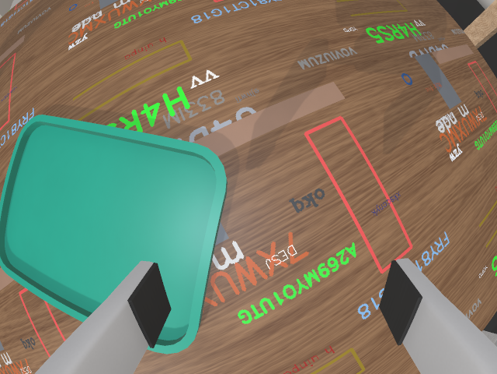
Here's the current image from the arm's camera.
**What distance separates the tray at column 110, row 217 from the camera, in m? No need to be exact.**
0.16 metres

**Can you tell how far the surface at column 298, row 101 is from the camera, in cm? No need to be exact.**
18 centimetres

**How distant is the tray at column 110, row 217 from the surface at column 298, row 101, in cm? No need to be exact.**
17 centimetres

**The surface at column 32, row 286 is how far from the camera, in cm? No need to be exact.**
13 centimetres

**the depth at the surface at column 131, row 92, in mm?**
178 millimetres

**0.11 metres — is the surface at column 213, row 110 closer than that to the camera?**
no

